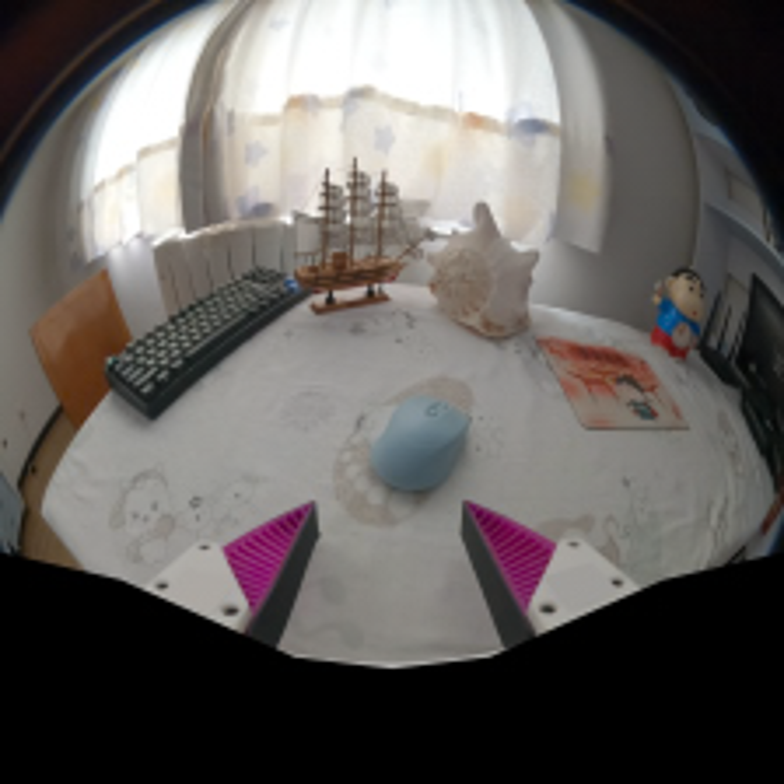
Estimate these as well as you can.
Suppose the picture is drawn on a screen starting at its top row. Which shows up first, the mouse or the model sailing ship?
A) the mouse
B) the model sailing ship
B)

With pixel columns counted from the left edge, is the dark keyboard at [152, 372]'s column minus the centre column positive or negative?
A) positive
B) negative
B)

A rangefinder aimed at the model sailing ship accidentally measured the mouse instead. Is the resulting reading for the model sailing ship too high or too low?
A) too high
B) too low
B)

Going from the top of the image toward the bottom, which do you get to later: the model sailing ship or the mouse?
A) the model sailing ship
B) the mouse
B)

